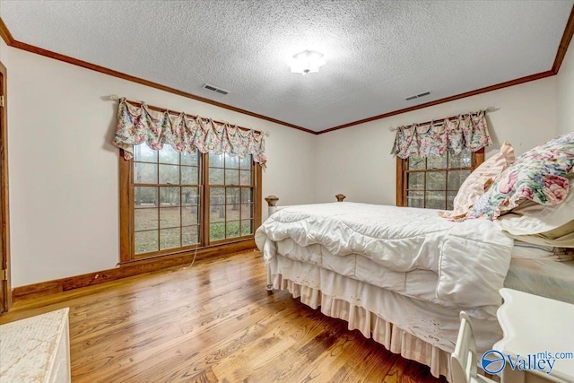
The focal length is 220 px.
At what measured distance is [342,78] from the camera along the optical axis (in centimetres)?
274

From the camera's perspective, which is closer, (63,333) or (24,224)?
(63,333)

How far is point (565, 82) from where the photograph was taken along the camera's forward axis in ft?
7.20

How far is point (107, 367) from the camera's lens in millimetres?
1346

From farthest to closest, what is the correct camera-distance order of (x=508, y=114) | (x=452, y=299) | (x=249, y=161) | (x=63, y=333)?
(x=249, y=161)
(x=508, y=114)
(x=452, y=299)
(x=63, y=333)

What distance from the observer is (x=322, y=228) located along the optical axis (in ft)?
5.84

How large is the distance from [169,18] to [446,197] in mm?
4055

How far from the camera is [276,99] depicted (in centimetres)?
338

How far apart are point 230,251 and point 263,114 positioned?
2.52m

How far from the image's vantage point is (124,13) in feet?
5.74

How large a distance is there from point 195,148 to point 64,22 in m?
1.72

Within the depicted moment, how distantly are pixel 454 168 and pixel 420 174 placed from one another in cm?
47

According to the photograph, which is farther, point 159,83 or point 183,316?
point 159,83

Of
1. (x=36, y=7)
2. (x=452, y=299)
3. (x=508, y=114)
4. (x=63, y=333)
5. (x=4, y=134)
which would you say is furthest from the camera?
(x=508, y=114)

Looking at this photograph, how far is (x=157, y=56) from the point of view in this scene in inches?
90.9

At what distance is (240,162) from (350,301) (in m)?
3.02

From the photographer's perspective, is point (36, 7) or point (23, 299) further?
point (23, 299)

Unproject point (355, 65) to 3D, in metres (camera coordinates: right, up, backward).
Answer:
(0.76, 1.40, -2.44)

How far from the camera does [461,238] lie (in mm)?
1087

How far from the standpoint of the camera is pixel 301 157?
495cm

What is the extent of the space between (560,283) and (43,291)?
3.82 meters

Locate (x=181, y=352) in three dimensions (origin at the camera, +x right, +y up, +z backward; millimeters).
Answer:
(-700, -1072, -1466)

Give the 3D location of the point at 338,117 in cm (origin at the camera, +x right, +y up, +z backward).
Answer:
(98, 140, -421)
